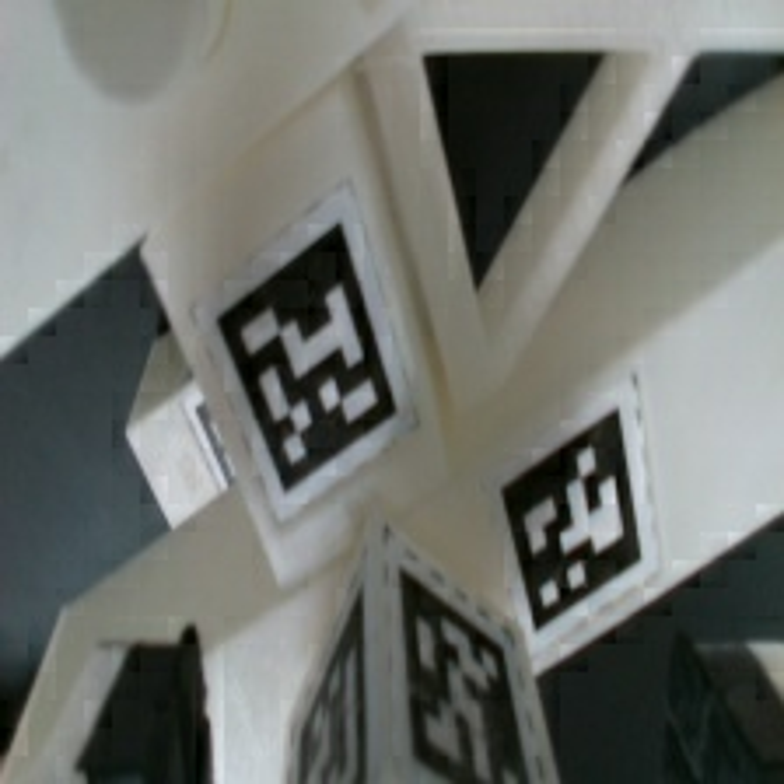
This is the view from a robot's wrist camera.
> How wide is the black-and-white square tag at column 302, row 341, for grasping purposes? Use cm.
2.4 cm
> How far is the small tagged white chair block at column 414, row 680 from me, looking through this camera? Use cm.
7.3 cm
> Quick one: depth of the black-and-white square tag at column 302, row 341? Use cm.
8.2 cm
